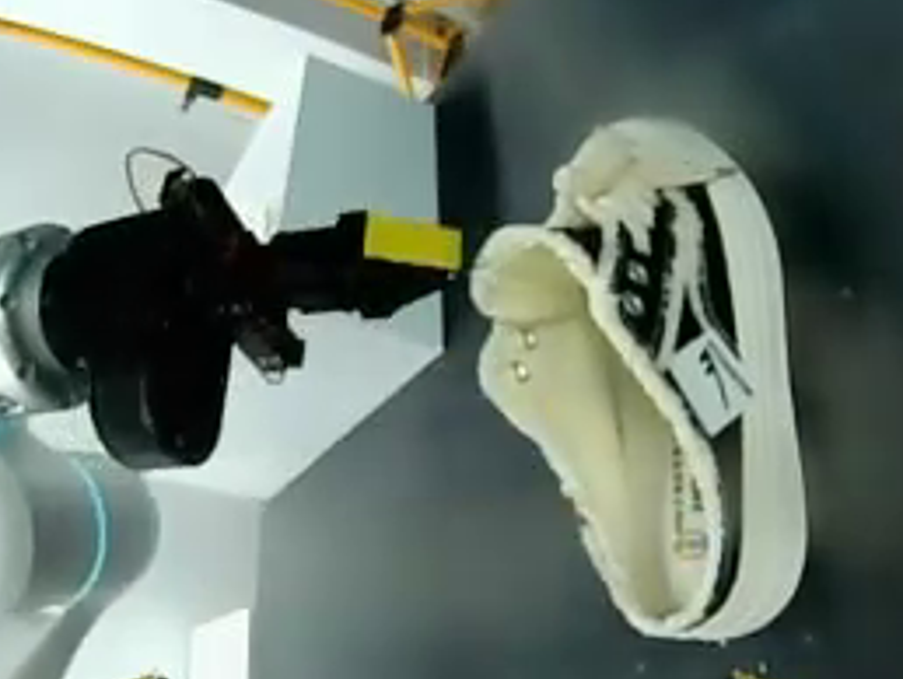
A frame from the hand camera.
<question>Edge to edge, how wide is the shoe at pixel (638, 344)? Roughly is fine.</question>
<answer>0.13 metres.</answer>
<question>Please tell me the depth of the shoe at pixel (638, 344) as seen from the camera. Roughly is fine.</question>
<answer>0.26 metres.</answer>
